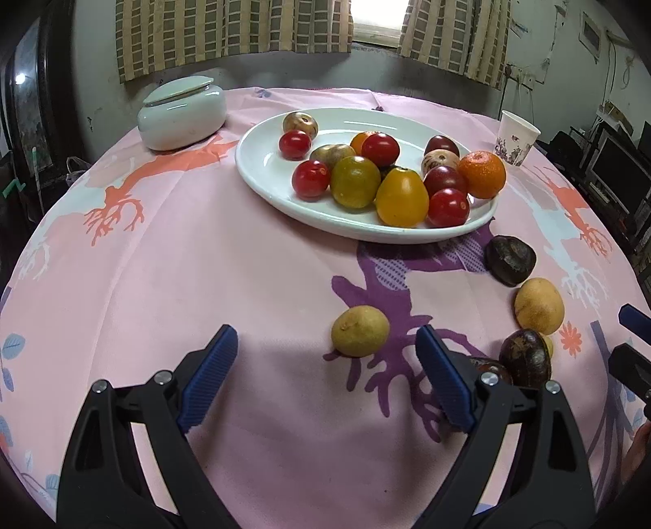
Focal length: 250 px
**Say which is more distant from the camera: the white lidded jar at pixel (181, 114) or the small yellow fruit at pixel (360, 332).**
white lidded jar

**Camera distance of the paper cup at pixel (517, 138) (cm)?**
26.1

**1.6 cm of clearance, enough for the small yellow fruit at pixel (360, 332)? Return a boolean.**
false

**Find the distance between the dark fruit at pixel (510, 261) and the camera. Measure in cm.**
15.0

